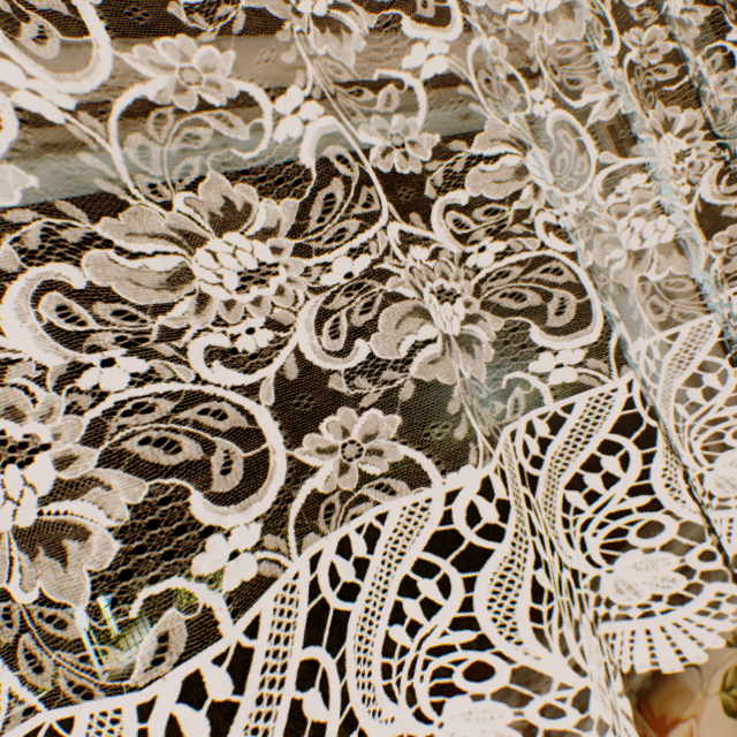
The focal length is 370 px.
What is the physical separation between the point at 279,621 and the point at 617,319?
12.0 m

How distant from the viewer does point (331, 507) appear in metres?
18.2

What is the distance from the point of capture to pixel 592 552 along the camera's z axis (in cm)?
94

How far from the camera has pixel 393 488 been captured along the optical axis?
15.3 metres

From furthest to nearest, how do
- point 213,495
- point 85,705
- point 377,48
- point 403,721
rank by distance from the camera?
point 213,495, point 85,705, point 403,721, point 377,48

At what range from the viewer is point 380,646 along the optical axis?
25.2 ft

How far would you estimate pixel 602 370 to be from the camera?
19562mm

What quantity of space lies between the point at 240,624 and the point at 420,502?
6.90 m

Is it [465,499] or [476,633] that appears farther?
[465,499]

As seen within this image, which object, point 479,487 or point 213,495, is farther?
point 213,495

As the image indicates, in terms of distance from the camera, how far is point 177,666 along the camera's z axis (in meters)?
10.3

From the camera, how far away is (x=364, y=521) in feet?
47.0

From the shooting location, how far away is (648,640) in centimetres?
63

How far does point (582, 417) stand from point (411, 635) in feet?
37.7

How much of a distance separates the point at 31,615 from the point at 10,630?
1.34 meters

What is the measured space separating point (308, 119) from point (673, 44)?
4.98 ft

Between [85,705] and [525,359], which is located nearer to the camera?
[85,705]

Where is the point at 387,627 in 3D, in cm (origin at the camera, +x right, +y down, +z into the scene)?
(41, 560, 798)

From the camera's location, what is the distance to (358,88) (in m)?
0.62

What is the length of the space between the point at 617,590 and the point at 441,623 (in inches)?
337

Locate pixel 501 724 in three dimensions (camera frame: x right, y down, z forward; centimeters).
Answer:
(20, 53, 55)

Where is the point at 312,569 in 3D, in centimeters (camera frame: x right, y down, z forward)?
(-184, 663, 1216)

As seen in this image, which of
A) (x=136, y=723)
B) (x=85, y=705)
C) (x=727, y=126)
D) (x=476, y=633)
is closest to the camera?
(x=727, y=126)
